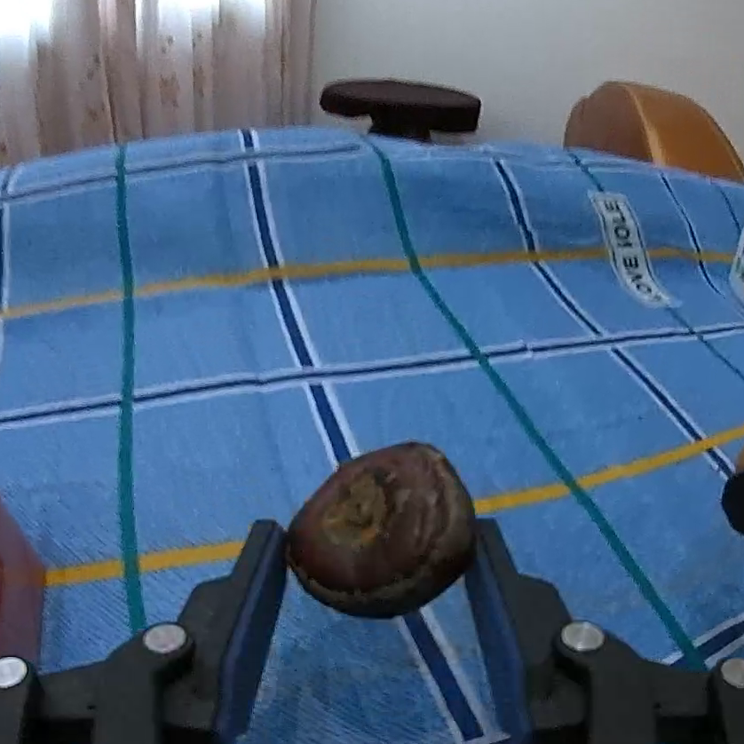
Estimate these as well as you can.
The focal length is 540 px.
(1) How much distance separates the camera from the dark stool?
Solution: 172.2 cm
(2) Not the length, the width: how wide is the dark brown round fruit at [382, 537]?
Solution: 3.9 cm
(3) What distance is there between the dark brown round fruit at [382, 537] and the dark stool at [401, 108]?
Solution: 193.1 cm
